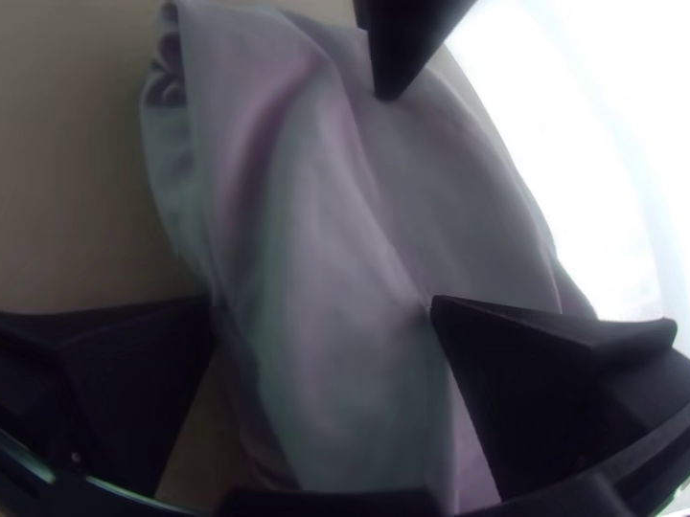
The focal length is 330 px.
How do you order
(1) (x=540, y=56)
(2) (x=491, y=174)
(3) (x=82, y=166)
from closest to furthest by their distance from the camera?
(3) (x=82, y=166) → (2) (x=491, y=174) → (1) (x=540, y=56)

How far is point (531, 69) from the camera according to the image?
1.430 ft

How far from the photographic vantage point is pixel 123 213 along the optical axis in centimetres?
9.7

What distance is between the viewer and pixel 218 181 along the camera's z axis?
9.0 centimetres

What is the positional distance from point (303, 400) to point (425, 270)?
6.5 centimetres

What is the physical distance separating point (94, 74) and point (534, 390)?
18.4cm

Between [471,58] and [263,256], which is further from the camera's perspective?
[471,58]

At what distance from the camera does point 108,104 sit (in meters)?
0.10

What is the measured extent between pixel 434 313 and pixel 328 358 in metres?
0.04

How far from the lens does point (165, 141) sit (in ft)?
0.33

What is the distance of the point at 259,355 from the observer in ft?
0.30

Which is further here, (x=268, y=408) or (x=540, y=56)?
(x=540, y=56)

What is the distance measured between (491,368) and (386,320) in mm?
39

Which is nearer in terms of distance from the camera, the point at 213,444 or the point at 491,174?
the point at 213,444

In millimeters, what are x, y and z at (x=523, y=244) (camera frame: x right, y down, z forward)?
(74, -4, 122)

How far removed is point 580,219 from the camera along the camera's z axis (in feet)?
1.50

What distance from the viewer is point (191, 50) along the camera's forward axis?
89 millimetres

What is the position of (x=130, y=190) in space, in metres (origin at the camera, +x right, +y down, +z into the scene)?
(-0.078, -0.023, 0.100)

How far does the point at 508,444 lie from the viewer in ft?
0.21

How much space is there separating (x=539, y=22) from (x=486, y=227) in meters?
0.55

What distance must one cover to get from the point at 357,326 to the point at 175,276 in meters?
0.06

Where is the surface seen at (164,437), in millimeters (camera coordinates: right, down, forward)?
(-45, 47, 66)

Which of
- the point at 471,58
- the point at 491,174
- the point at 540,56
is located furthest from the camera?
the point at 471,58
